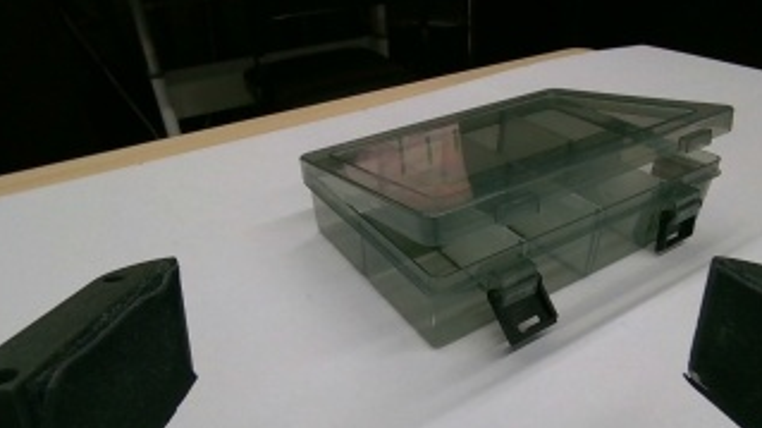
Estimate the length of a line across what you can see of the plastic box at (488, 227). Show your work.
Real size ≈ 20.5 cm
Edges: (354, 263), (716, 168)
Size in pixels = sqrt((716 - 354)^2 + (263 - 168)^2) = 374 px
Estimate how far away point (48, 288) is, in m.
0.279
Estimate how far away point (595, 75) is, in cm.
54.6
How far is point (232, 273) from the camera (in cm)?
28.5
